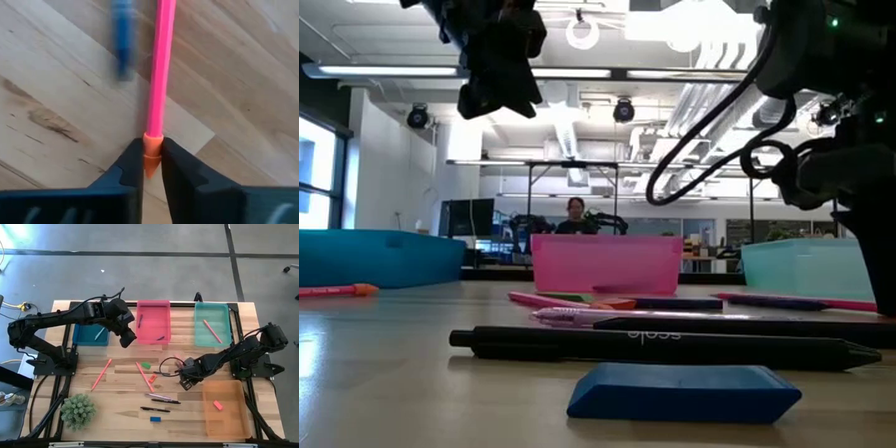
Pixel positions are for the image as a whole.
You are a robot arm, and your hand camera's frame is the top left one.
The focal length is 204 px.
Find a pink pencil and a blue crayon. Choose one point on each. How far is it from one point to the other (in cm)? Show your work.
Pink pencil: pixel (162, 69), depth ≈ 9.3 cm
Blue crayon: pixel (121, 37), depth ≈ 9.4 cm
Offset in the image plane ≈ 2.4 cm
Depth offset = 9.4 − 9.3 = 0.1 cm
Straight-line distance = √(offset in the image plane² + depth offset²) = √(2.4² + 0.1²) = 2.4 cm
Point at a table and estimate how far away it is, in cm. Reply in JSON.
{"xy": [26, 93], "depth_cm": 10.6}
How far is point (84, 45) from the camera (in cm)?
9.6
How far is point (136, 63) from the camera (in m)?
0.098
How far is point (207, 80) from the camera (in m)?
0.098
